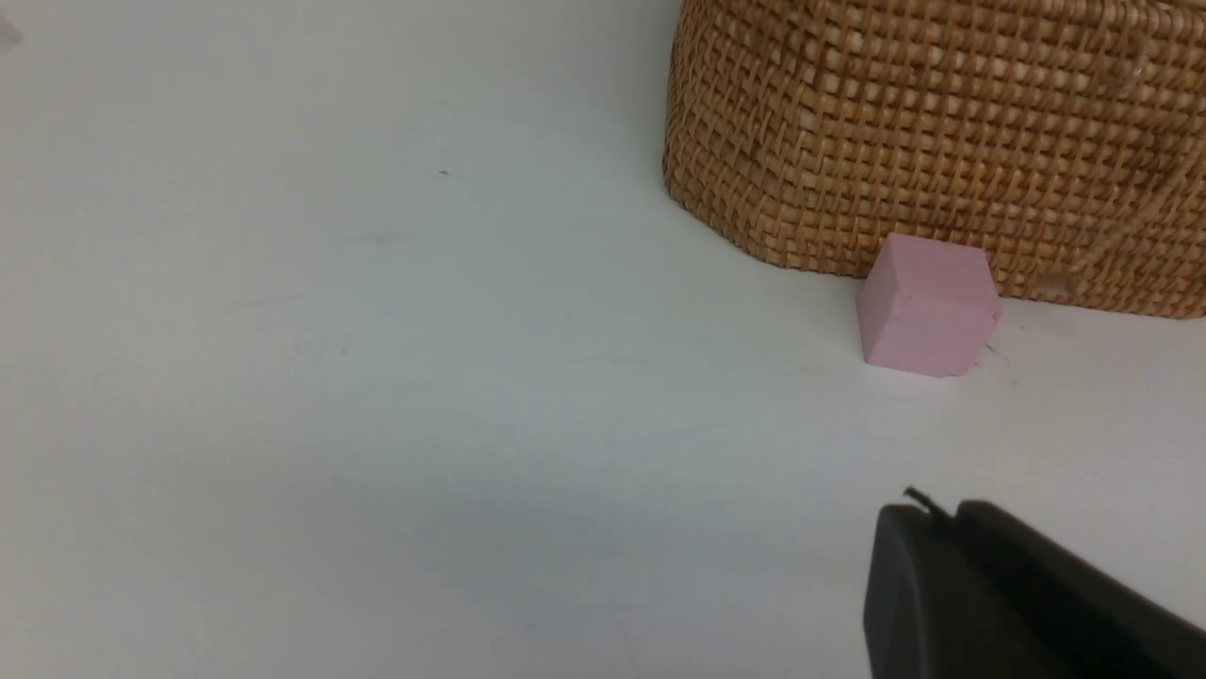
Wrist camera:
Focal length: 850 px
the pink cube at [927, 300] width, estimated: 5.0 centimetres
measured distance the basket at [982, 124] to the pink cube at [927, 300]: 6.4 centimetres
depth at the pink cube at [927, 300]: 28.4 centimetres
